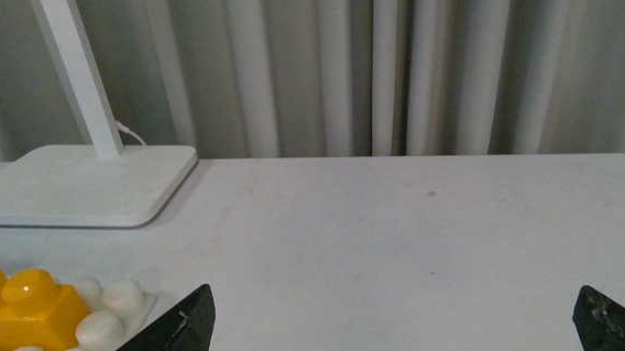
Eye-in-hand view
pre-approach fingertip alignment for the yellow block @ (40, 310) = Left 19.1cm / down 11.5cm.
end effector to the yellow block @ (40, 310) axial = 11.1cm.
